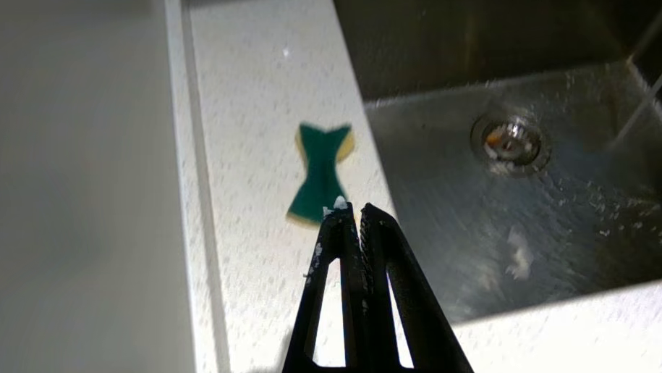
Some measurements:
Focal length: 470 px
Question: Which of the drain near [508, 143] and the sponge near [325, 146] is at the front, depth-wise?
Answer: The closer one is the sponge.

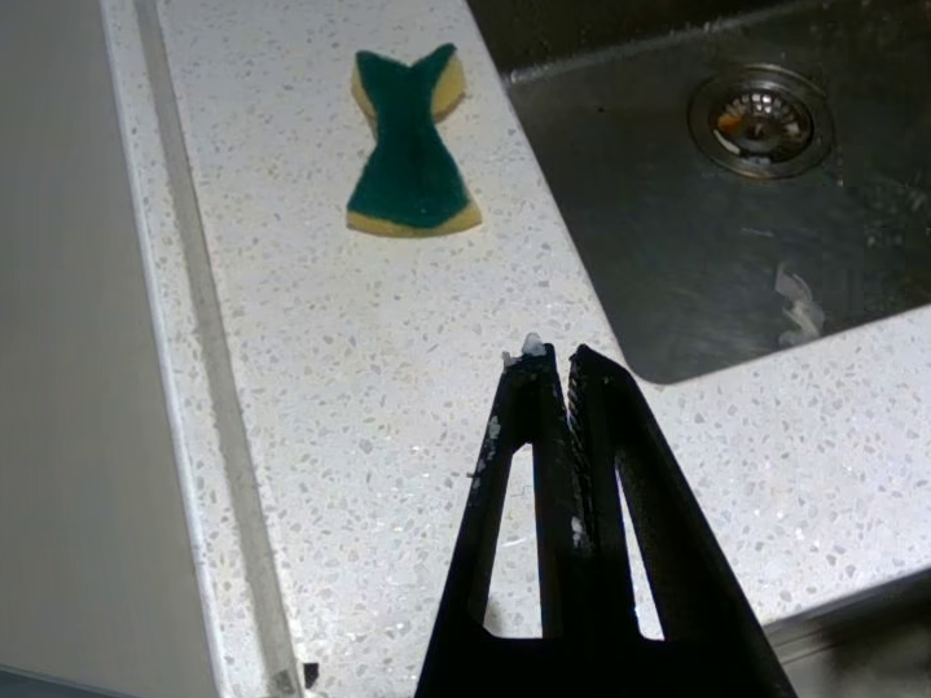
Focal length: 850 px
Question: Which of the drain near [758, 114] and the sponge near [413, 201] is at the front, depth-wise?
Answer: The closer one is the sponge.

